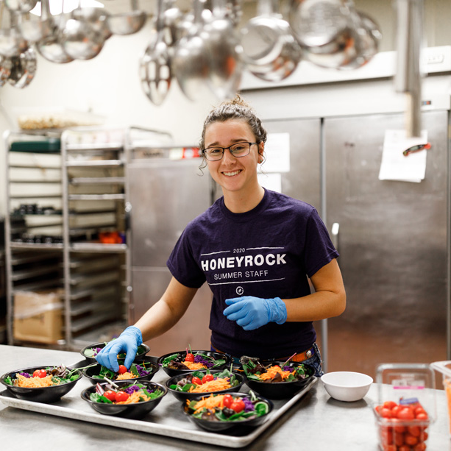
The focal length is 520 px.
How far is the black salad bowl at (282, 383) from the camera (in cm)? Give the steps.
Endpoints: (243, 374), (315, 378)
Physical size ≈ 20.4 cm
Size in the image = √((315 − 243)² + (378 − 374)²) = 72 px
Distance = focal length × physical size / size in the image = 520 × 20.4 / 72 = 147.3 cm
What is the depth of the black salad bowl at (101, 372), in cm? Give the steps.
Endpoints: (82, 373), (159, 367)
Physical size ≈ 24.7 cm
Size in the image = √((159 − 82)² + (373 − 367)²) = 77 px
Distance = focal length × physical size / size in the image = 520 × 24.7 / 77 = 166.8 cm
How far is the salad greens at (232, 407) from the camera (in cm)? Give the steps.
Endpoints: (185, 410), (269, 405)
Physical size ≈ 21.0 cm
Size in the image = √((269 − 185)² + (410 − 405)²) = 84 px
Distance = focal length × physical size / size in the image = 520 × 21.0 / 84 = 130.0 cm
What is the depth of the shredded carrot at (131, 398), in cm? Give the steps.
Endpoints: (115, 403), (150, 397)
Physical size ≈ 9.3 cm
Size in the image = √((150 − 115)² + (403 − 397)²) = 36 px
Distance = focal length × physical size / size in the image = 520 × 9.3 / 36 = 134.3 cm
